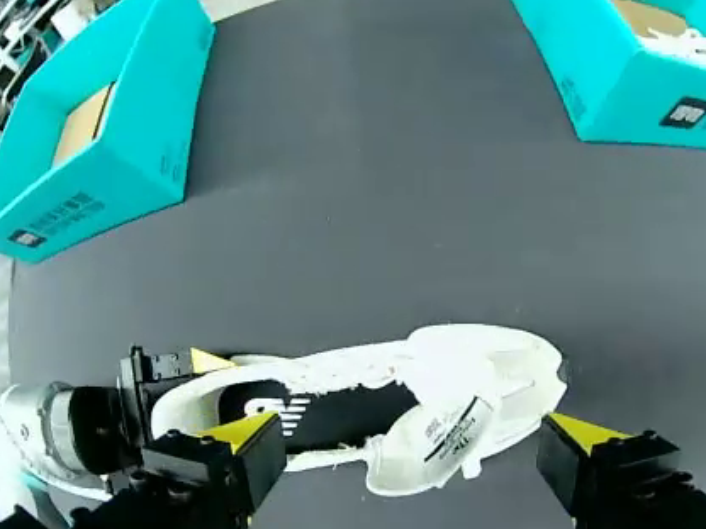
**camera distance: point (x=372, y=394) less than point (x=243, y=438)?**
No

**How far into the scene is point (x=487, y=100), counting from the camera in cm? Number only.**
31.9

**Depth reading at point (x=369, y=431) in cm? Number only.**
27.1

